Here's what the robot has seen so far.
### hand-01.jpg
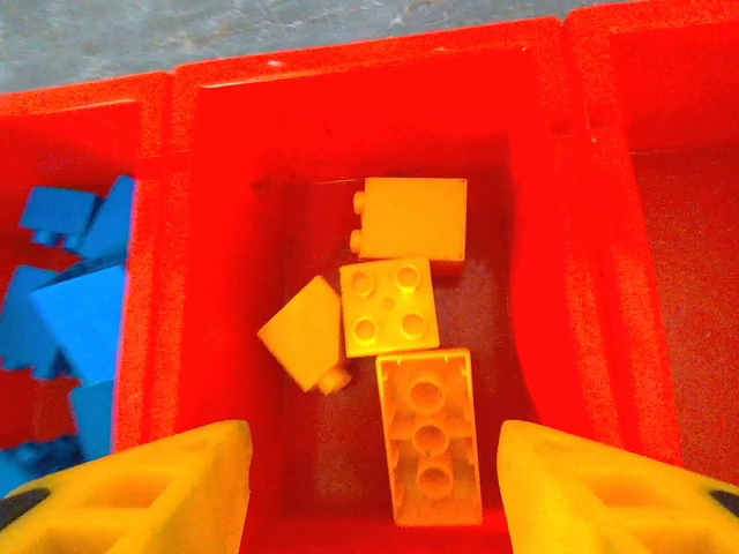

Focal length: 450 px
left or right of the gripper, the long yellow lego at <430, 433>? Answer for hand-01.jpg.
right
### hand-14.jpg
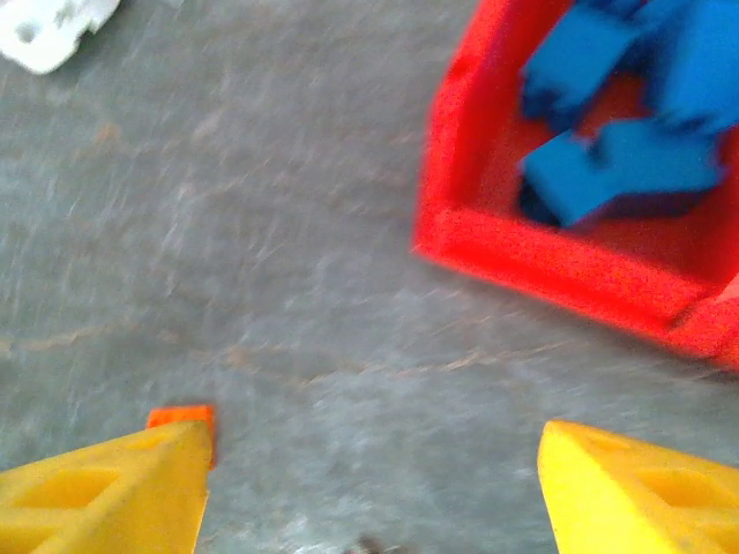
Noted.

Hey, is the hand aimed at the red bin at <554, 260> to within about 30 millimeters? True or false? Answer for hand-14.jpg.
false
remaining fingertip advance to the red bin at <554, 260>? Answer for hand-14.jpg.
88 millimeters
